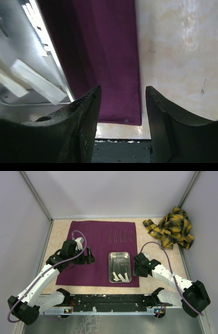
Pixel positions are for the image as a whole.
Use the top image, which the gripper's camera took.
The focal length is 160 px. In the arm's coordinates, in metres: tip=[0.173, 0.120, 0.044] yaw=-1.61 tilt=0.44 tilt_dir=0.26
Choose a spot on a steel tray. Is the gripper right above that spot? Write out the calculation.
Steel tray: pixel (43, 48)
Spot straight below the gripper: (127, 73)
Error right in the image ≈ -0.093 m
Error up in the image ≈ 0.026 m
Image right, in the arm's axes = (cos(yaw), sin(yaw)) = (cos(-1.61), sin(-1.61)) = (-0.039, -0.999)
Image up, in the arm's axes = (-sin(yaw), cos(yaw)) = (0.999, -0.039)
Move = error right × image right + error up × image up = -0.093 × (-0.039, -0.999) + 0.026 × (0.999, -0.039) = (0.030, 0.092) m
New position = tip + move = (0.173, 0.120) + (0.030, 0.092) = (0.203, 0.212) m
Distance to move = √(0.030² + 0.092²) = 0.097 m
Lined up (within 0.02 m)? 0.097 ≥ 0.02, so no
